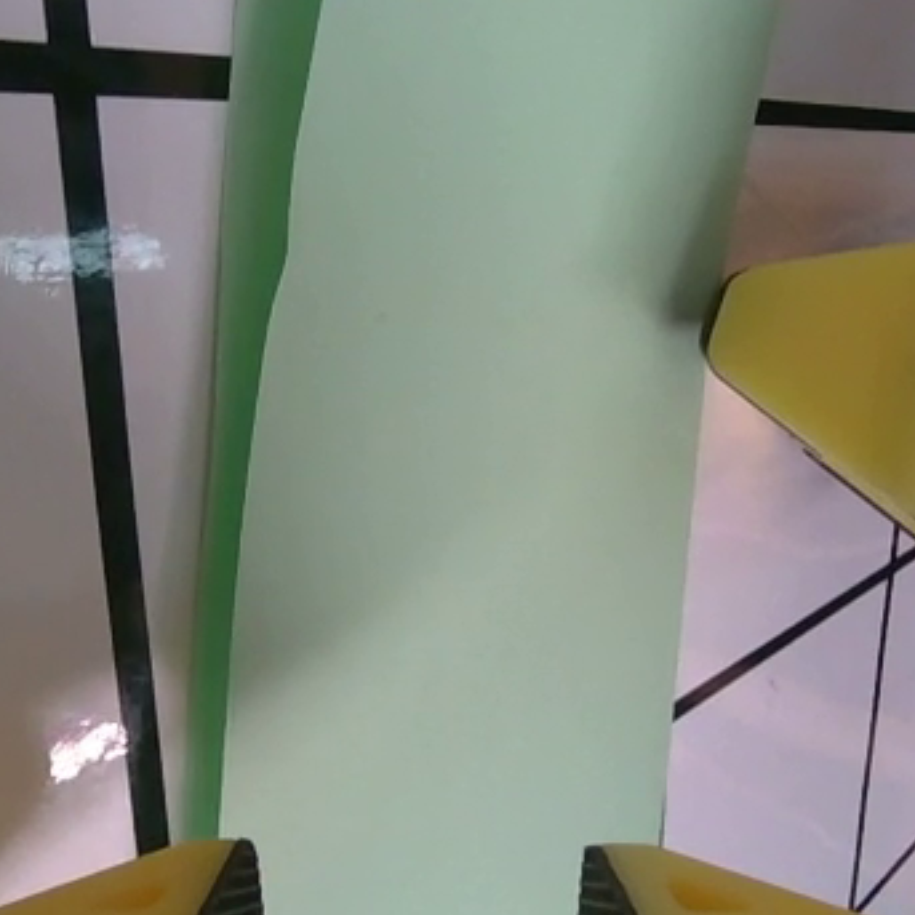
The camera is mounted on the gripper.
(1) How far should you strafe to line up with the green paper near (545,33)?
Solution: 15 millimeters right
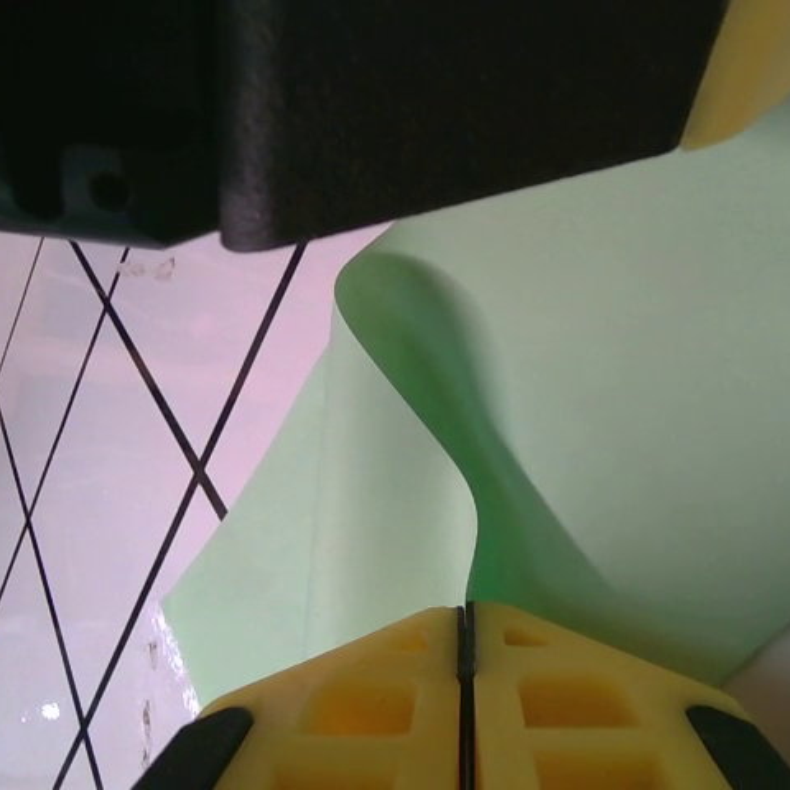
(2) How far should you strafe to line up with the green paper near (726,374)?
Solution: 33 millimeters right
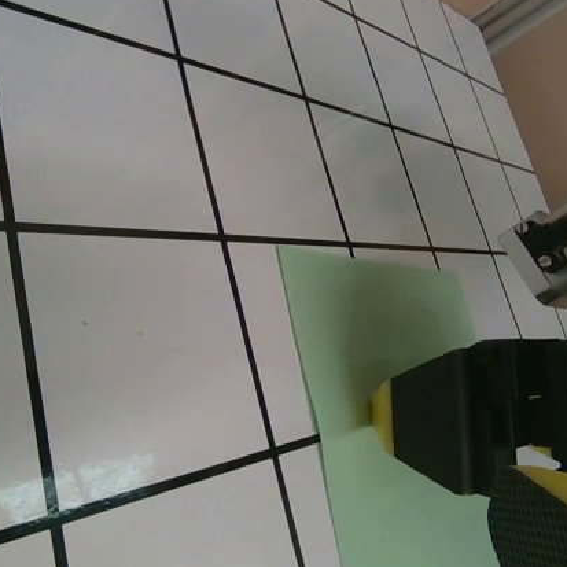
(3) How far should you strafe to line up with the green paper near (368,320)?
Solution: 82 millimeters right
